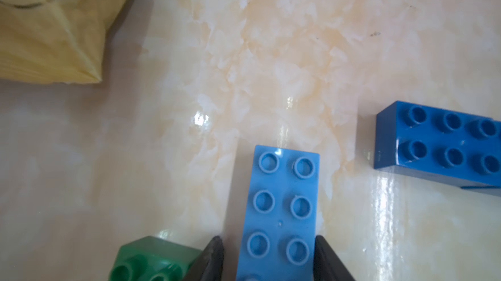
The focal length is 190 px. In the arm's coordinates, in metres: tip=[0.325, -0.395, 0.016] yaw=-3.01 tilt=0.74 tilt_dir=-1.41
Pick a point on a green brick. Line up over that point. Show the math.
Green brick: pixel (152, 263)
Spot straight below the gripper: (269, 244)
Error right in the image ≈ -0.049 m
Error up in the image ≈ -0.005 m
Image right, in the arm's axes = (cos(yaw), sin(yaw)) = (cos(-3.01), sin(-3.01)) = (-0.991, -0.131)
Image up, in the arm's axes = (-sin(yaw), cos(yaw)) = (0.131, -0.991)
Move = error right × image right + error up × image up = -0.049 × (-0.991, -0.131) + (-0.005) × (0.131, -0.991) = (0.048, 0.011) m
Target = tip + move = (0.325, -0.395) + (0.048, 0.011) = (0.373, -0.384) m
Distance to move = √(0.048² + 0.011²) = 0.049 m
Already lined up (within 0.02 m)? 0.049 ≥ 0.02, so no
